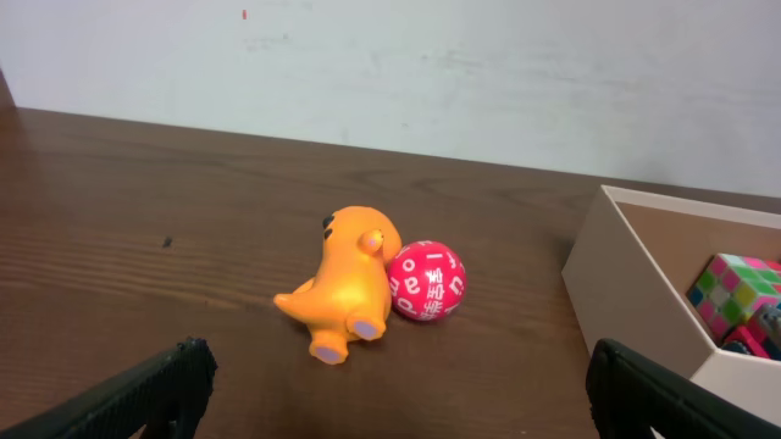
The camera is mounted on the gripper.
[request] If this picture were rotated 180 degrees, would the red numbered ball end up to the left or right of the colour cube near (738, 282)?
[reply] Right.
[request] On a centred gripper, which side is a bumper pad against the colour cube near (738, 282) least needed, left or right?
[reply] Left.
